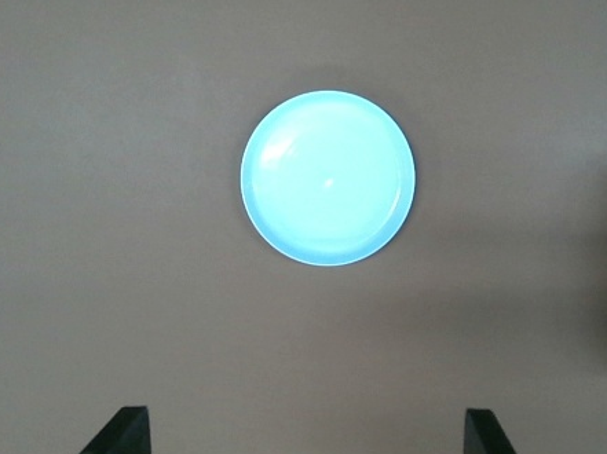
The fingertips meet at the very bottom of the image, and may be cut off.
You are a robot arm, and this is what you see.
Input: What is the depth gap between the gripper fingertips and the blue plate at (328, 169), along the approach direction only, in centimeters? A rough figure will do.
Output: 42
